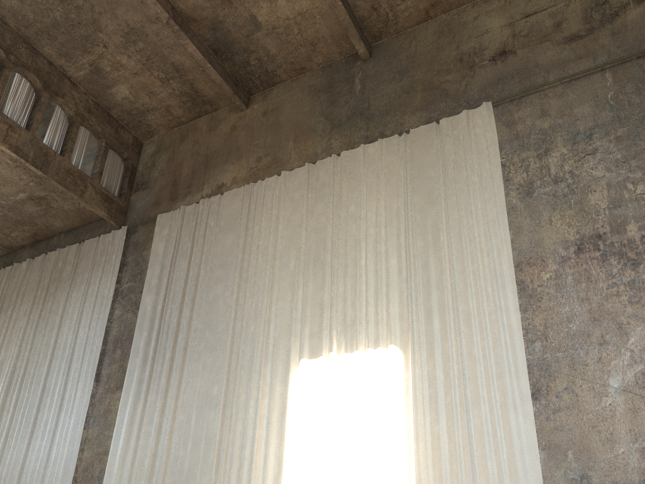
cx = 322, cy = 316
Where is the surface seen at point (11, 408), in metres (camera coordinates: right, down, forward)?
(-7.14, 2.10, 12.68)

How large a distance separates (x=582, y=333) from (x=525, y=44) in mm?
5660

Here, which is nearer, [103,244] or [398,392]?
[398,392]

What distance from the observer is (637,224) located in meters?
7.66

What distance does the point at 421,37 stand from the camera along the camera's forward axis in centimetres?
1127

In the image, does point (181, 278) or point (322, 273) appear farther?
point (181, 278)

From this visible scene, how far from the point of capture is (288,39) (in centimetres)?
1186

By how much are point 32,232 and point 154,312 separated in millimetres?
5940

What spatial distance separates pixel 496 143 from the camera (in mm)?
9157

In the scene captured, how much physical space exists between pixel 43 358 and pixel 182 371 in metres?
4.46

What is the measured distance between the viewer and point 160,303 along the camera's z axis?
454 inches

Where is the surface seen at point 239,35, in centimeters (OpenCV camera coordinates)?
(-177, -600, 1182)

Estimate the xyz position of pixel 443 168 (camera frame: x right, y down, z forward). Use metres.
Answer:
(2.06, -2.52, 9.42)

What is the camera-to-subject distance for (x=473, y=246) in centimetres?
854

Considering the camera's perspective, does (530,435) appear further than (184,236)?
No

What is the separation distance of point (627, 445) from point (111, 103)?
43.3ft

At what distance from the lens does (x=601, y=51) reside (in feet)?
29.8

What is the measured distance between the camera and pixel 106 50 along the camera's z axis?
12.3 m

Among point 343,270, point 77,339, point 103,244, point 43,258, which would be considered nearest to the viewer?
point 343,270

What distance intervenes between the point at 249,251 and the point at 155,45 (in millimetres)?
5279

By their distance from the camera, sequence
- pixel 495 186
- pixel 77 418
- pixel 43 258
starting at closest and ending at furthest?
pixel 495 186 < pixel 77 418 < pixel 43 258

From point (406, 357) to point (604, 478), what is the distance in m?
3.04

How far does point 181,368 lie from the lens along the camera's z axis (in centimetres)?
1051
